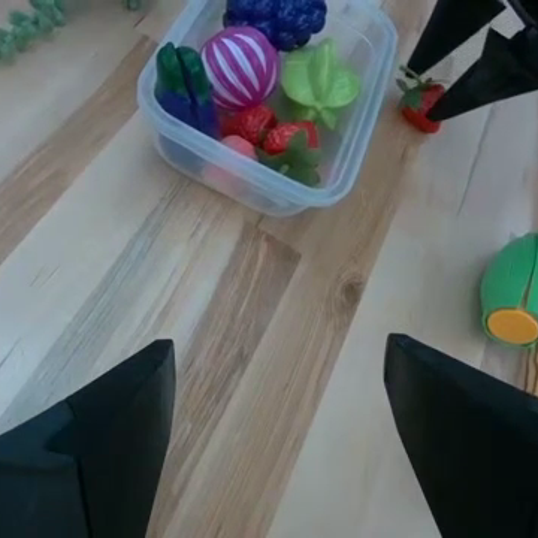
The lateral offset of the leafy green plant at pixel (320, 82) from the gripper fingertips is 4 cm to the right.
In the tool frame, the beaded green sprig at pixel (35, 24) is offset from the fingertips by 13 cm to the left, 10 cm up and 23 cm forward.
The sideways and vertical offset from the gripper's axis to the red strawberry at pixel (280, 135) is 1 cm to the right and 4 cm up.
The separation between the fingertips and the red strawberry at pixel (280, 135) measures 18 cm.
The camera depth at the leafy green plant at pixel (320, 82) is 29 cm.
